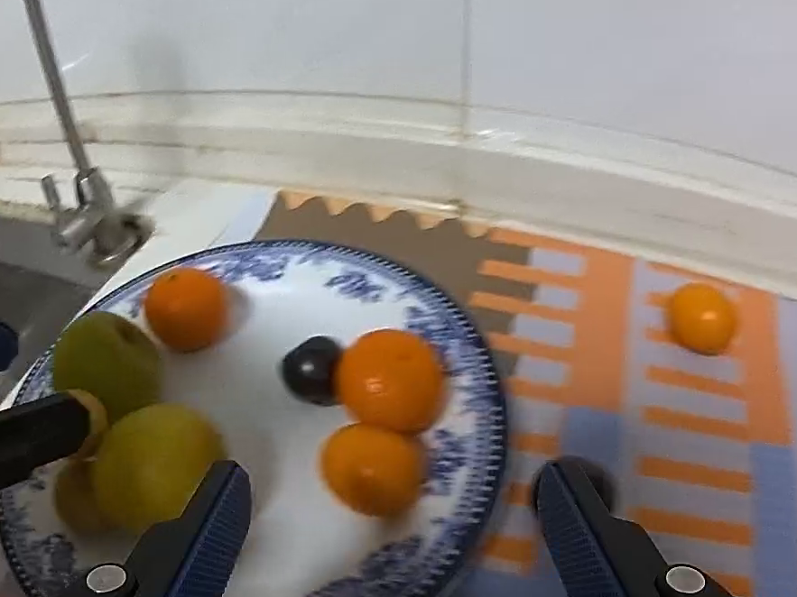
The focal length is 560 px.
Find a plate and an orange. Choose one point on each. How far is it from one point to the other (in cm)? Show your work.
Plate: pixel (323, 583), depth ≈ 16.4 cm
Orange: pixel (388, 375), depth ≈ 19.4 cm
Offset across the image ≈ 6.8 cm
Depth offset = 19.4 - 16.4 = 3.0 cm
Total distance = sqrt(offset across the image^2 + depth offset^2) = sqrt(6.8^2 + 3.0^2) = 7.4 cm
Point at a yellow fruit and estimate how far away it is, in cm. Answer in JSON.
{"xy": [152, 461], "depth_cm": 16.1}
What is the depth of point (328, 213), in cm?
31.7
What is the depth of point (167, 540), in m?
0.09
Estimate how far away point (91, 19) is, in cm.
32.6
